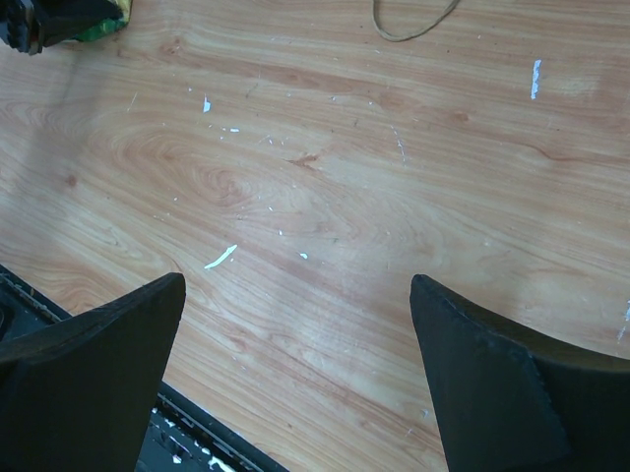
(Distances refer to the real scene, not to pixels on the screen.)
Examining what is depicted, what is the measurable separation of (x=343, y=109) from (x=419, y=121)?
0.058 meters

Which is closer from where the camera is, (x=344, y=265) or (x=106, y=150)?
(x=344, y=265)

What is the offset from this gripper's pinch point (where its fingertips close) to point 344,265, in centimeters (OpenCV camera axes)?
(2.8, 0.3, 11.4)

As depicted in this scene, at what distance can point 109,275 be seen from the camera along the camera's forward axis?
347 millimetres

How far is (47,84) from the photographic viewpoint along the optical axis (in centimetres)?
43.5

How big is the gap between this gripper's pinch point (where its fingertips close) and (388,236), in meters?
0.121

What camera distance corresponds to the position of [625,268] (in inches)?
7.97

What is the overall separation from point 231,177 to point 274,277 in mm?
92

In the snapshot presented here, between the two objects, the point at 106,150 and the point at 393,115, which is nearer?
the point at 393,115

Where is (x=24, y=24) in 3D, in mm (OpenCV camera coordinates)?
(-249, -182, 329)

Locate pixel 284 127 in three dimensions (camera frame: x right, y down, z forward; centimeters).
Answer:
(-2.1, -8.3, 30.0)

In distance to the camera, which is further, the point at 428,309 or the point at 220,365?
the point at 220,365

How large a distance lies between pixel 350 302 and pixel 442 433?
14.3cm

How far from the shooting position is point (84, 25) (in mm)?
369

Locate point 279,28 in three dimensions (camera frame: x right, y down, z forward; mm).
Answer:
(-28, -173, 319)

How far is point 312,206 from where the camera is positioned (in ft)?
0.919

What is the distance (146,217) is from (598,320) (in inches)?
13.30

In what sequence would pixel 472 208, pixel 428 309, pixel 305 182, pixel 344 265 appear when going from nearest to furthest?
pixel 428 309, pixel 472 208, pixel 344 265, pixel 305 182

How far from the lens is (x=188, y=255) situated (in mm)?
317

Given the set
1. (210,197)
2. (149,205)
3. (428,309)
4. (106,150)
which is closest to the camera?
(428,309)

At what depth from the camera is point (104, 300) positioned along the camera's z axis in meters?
0.345

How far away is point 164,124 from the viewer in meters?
0.352

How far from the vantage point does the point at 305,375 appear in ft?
0.856

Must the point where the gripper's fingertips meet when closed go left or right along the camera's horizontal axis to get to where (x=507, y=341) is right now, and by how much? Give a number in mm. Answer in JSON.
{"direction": "right", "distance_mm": 48}

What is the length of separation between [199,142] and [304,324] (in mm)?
183

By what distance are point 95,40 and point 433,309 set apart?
1.522ft

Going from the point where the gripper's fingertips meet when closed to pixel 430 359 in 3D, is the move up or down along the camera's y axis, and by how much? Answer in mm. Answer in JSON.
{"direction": "down", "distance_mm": 22}
